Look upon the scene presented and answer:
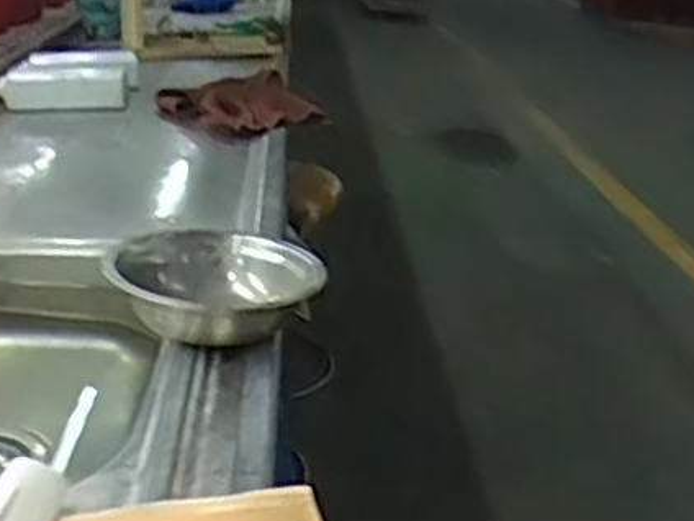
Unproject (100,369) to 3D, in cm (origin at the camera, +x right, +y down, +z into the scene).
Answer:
(-21.5, 9.5, 87.2)

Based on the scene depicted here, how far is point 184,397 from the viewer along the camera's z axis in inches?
26.31

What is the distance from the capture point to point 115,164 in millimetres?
1633

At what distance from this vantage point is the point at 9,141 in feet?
4.608

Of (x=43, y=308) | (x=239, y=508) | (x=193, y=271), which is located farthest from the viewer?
(x=43, y=308)

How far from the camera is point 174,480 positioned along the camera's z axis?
1.888ft

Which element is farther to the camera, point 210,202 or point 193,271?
point 210,202

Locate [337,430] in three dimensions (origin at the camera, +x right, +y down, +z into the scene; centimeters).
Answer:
(-1.8, 33.2, 194.5)

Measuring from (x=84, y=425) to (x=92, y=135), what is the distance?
0.849m

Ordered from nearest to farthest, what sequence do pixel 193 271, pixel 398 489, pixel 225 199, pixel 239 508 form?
1. pixel 239 508
2. pixel 193 271
3. pixel 225 199
4. pixel 398 489

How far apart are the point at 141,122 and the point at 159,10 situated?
1.061 metres

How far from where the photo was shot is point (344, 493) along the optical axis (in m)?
1.964

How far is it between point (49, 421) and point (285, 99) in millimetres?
790

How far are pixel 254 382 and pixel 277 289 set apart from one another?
0.114 metres

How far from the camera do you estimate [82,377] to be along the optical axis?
874 millimetres

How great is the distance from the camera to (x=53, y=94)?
160.0 cm

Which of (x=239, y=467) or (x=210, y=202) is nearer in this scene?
(x=239, y=467)

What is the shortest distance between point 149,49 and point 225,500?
1.726m

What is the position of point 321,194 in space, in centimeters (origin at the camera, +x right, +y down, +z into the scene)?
(-5.7, -14.8, 222.2)

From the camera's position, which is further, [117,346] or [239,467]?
[117,346]

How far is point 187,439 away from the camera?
0.621 metres

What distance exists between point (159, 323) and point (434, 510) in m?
1.292

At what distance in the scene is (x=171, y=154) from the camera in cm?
159.9
